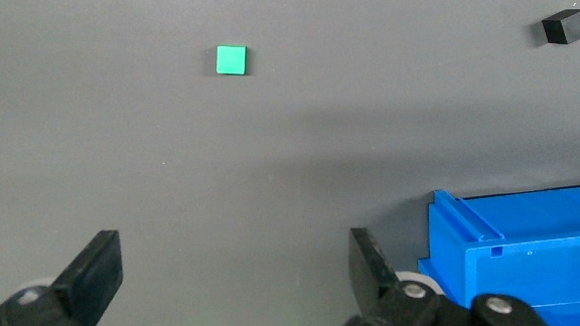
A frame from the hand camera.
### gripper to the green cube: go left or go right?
Left

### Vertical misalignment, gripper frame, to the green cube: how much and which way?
9.8cm up

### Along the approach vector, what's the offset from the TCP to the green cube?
37.5cm

